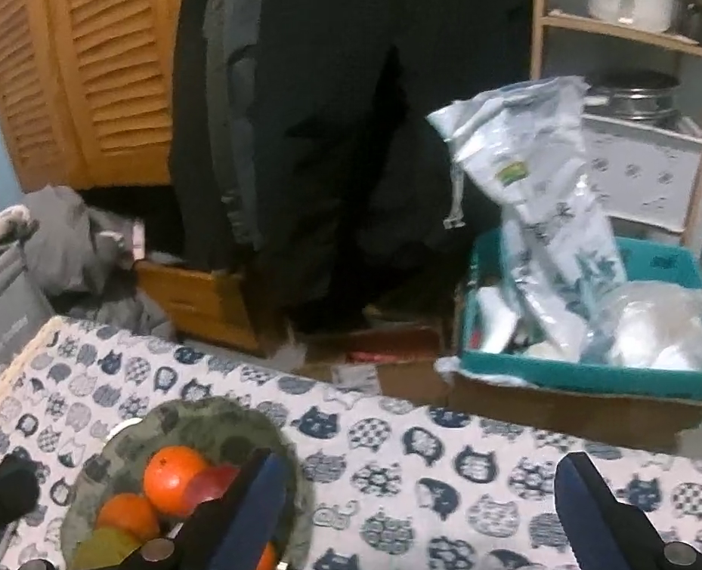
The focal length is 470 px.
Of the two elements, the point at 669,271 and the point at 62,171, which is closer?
the point at 669,271

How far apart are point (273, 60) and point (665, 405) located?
0.64 meters

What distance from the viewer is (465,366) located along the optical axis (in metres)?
0.53

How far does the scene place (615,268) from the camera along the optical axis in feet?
1.92

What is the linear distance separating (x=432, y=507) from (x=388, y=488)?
0.04 meters

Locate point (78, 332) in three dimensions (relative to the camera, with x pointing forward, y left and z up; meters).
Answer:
(0.591, 0.397, -0.056)

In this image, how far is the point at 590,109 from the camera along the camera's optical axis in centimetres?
67.7

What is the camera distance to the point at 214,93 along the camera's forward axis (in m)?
0.59

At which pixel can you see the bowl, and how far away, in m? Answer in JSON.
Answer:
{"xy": [189, 423], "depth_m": 0.460}

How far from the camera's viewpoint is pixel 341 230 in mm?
672

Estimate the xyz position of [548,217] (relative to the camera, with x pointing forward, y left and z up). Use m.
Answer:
(0.544, -0.244, 0.090)

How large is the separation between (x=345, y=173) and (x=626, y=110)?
1.631 ft

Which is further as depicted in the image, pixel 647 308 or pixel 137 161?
pixel 137 161

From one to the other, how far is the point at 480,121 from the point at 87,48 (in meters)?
0.75

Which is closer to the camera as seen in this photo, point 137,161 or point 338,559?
point 338,559

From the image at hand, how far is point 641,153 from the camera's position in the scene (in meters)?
0.59

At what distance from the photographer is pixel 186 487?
0.33 meters

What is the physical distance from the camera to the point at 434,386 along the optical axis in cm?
77.1
